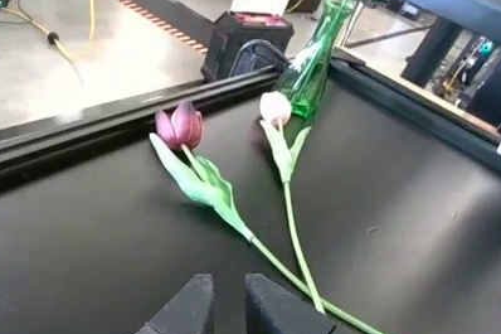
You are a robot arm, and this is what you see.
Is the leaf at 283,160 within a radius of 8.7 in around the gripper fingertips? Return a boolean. false
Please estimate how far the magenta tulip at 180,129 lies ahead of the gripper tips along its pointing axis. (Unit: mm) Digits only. 277
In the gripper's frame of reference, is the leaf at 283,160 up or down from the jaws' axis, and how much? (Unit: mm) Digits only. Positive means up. -27
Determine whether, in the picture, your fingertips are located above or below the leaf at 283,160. below
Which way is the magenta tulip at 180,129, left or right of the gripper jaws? left
